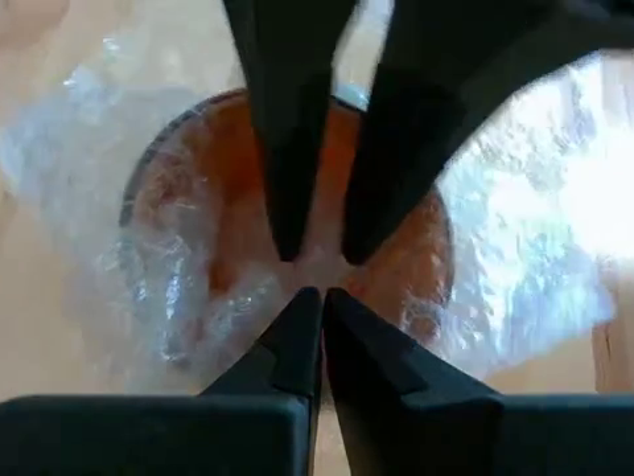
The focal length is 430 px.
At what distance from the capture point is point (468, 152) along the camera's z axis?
0.880ft

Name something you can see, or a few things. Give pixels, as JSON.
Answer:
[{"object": "wrap", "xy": [266, 286]}]

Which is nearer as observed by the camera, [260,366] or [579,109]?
[260,366]

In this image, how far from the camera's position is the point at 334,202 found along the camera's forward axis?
0.138 metres

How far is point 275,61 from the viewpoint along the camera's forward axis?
0.286 feet

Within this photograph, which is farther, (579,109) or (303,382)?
(579,109)

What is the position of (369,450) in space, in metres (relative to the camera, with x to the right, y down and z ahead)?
(0.008, 0.035, 0.070)

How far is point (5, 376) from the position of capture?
166 mm

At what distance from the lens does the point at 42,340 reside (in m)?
0.173

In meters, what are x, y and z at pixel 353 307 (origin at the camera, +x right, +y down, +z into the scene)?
(0.008, 0.015, 0.092)

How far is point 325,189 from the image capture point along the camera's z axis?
13.6 centimetres

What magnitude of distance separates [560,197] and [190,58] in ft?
0.797

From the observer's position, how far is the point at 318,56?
0.088 meters

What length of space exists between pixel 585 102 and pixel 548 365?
0.196 metres

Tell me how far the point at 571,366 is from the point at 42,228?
283 millimetres

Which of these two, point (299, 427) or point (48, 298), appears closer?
point (299, 427)

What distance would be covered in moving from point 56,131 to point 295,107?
0.162 meters

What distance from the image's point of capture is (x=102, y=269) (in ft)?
0.614
